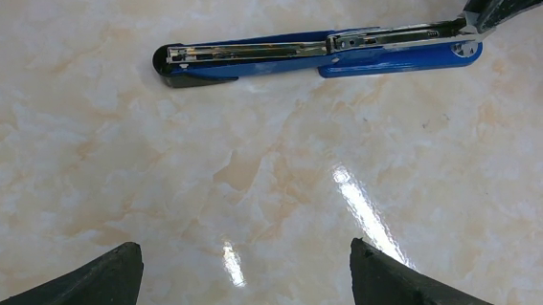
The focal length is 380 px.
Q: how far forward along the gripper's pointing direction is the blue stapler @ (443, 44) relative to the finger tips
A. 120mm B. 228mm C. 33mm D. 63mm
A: B
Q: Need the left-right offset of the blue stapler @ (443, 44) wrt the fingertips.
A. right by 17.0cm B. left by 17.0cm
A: A
